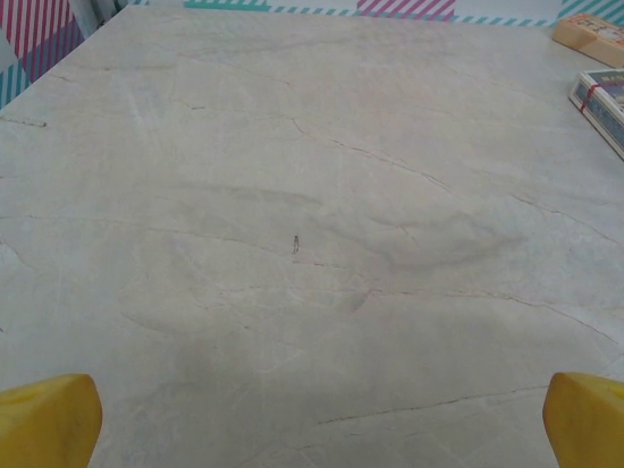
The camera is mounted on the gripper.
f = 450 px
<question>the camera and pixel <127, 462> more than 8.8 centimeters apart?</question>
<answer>yes</answer>
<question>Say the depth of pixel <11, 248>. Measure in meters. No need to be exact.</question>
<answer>0.21 meters</answer>
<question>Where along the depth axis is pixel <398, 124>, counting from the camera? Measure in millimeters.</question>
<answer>270 millimeters</answer>
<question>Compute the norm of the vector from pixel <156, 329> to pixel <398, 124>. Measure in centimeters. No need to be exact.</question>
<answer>18 centimeters</answer>
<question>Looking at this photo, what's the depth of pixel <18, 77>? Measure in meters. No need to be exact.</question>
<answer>0.38 meters</answer>
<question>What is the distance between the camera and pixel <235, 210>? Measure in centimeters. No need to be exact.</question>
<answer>22 centimeters</answer>
